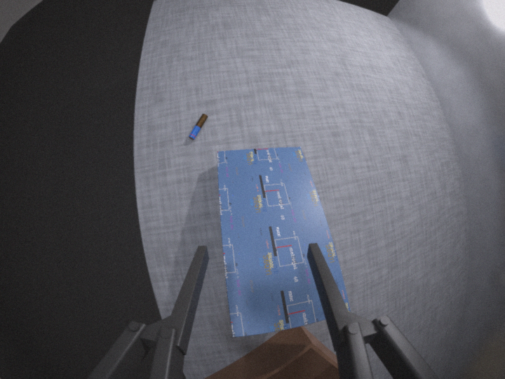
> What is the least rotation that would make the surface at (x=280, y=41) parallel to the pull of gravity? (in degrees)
90 deg
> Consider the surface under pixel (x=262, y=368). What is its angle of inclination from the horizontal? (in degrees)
90 deg
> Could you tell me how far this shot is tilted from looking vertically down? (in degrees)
10 deg
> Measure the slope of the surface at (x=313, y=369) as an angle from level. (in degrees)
0 deg
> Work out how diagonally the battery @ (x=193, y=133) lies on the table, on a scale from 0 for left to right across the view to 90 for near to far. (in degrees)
65 deg
